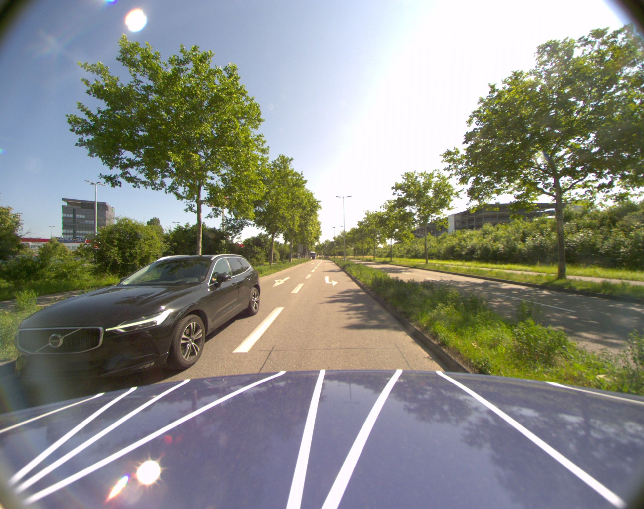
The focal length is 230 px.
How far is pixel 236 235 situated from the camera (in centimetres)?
2660

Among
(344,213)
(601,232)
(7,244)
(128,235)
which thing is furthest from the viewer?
(344,213)

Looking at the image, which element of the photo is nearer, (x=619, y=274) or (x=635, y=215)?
(x=619, y=274)

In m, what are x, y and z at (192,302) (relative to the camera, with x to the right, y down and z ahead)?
(-2.02, 0.70, 3.49)

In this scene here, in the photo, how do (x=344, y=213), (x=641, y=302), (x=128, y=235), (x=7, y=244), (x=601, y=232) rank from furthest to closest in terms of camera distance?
(x=344, y=213)
(x=601, y=232)
(x=128, y=235)
(x=7, y=244)
(x=641, y=302)

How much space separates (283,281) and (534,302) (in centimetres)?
1230

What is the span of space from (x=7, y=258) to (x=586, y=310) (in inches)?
840

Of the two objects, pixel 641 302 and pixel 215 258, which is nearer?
pixel 641 302

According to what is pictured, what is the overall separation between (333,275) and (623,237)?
81.3ft

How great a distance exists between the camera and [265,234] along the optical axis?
49076mm

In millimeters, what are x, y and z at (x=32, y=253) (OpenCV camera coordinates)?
(-14790, -166, 11500)

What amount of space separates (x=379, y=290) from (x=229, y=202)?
1122cm

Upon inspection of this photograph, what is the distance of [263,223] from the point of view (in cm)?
2222

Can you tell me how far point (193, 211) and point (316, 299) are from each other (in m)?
8.90

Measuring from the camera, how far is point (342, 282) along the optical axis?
45.3 ft

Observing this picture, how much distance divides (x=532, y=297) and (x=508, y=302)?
6.39ft

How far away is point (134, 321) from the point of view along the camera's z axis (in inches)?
107

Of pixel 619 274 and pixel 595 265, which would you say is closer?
pixel 619 274

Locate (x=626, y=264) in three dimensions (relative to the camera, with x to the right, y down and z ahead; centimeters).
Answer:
(2258, 51, 1686)

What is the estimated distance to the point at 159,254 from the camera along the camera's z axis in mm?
15894

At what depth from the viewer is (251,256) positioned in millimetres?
45473

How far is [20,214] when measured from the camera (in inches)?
611

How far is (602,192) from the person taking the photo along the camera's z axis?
958 cm
